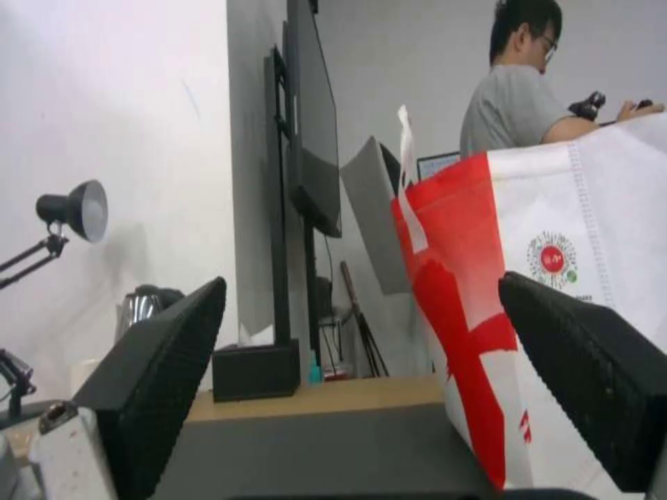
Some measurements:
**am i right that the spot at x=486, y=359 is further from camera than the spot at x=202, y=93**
No

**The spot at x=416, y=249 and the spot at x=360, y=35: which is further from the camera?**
The spot at x=360, y=35

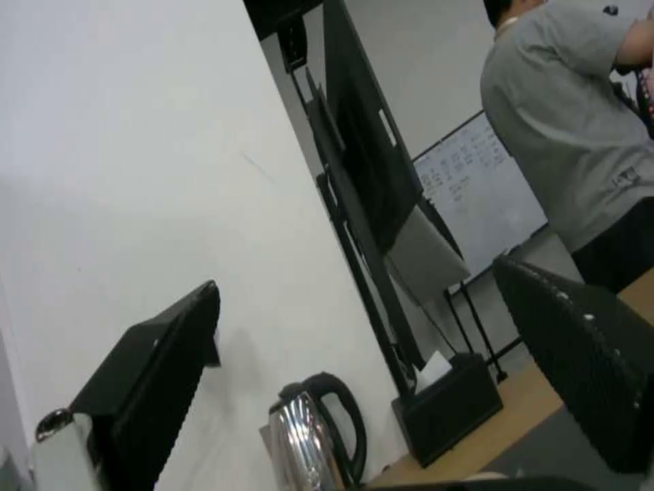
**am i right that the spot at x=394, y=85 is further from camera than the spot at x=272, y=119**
Yes

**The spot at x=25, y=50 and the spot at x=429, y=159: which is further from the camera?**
The spot at x=429, y=159

